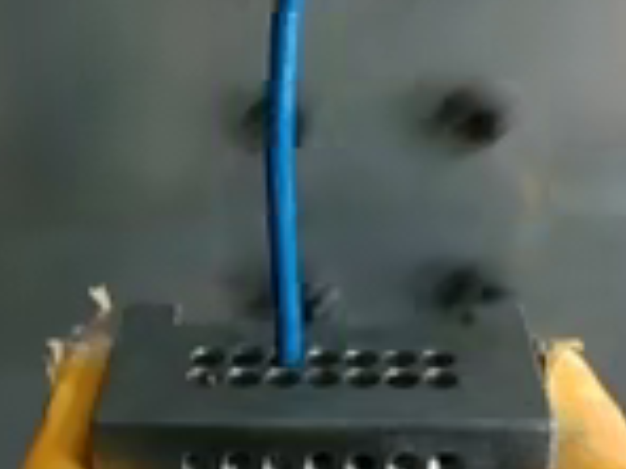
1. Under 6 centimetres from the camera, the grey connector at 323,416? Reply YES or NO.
NO
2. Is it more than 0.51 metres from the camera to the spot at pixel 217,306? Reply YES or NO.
NO
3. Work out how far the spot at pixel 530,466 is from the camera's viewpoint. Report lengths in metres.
Approximately 0.111 metres.
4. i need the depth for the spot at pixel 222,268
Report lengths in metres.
Looks like 0.210 metres.
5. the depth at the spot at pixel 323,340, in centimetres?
It's 12.3 centimetres away.
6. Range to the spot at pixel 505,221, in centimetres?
Roughly 20.5 centimetres from the viewpoint.
